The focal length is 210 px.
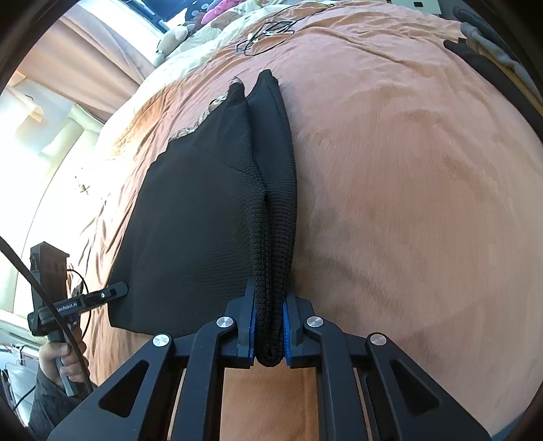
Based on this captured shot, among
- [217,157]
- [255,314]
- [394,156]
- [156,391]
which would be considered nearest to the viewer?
[156,391]

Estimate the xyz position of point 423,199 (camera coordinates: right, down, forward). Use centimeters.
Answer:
(10.3, -1.9, 11.4)

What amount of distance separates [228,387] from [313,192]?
0.568 feet

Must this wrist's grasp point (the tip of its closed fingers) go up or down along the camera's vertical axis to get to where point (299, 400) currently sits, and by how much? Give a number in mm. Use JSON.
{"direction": "down", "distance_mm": 78}

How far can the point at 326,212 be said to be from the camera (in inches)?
5.83

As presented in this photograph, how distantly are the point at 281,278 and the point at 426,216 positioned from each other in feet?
0.335

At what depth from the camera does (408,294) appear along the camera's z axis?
10.4cm

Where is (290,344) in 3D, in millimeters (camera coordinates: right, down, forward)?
(8, 43, 70)

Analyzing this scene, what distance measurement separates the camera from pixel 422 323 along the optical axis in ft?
0.302

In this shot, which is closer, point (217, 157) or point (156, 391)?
point (156, 391)

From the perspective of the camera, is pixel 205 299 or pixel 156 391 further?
pixel 205 299

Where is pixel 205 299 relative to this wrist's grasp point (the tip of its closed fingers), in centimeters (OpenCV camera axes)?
(-5.2, 2.0, 2.6)

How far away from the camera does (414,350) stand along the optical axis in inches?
3.42

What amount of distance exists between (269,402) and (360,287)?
0.342 ft

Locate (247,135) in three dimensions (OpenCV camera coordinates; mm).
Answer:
(-20, -86, 181)

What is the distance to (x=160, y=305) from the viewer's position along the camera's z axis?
17.1 centimetres

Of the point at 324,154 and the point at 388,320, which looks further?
the point at 324,154

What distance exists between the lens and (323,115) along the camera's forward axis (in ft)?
0.617

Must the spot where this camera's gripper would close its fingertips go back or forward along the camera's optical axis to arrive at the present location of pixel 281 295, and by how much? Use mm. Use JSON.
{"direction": "back", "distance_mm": 31}

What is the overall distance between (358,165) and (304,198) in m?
0.050

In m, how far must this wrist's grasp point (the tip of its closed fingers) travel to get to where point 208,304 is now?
0.060

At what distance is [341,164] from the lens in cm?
15.5

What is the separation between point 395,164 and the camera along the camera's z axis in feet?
0.428

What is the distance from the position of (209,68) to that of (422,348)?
0.850 m

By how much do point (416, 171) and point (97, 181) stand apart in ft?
4.164

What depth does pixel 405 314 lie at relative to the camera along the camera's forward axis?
0.101 metres

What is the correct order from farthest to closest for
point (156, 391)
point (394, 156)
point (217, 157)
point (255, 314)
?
point (217, 157)
point (394, 156)
point (255, 314)
point (156, 391)
